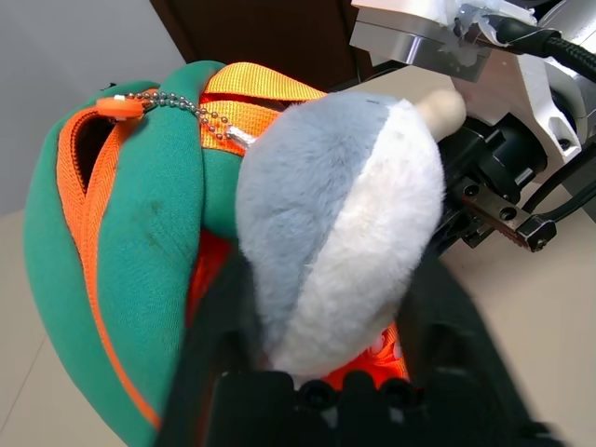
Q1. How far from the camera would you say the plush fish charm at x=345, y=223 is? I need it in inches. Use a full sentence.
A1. The plush fish charm at x=345, y=223 lies at roughly 3.6 inches from the camera.

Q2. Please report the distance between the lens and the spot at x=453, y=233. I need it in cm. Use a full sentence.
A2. The z-distance from the camera to the spot at x=453, y=233 is 18.2 centimetres.

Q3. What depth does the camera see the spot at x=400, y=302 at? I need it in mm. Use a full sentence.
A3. The camera sees the spot at x=400, y=302 at a depth of 97 millimetres.

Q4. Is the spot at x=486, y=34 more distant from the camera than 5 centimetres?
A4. Yep

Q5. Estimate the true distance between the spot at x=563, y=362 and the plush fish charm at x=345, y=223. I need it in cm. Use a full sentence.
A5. In the real scene, the spot at x=563, y=362 and the plush fish charm at x=345, y=223 are separated by 23.3 centimetres, point to point.

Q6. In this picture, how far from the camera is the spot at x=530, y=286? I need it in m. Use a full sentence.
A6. The spot at x=530, y=286 lies at roughly 0.276 metres from the camera.

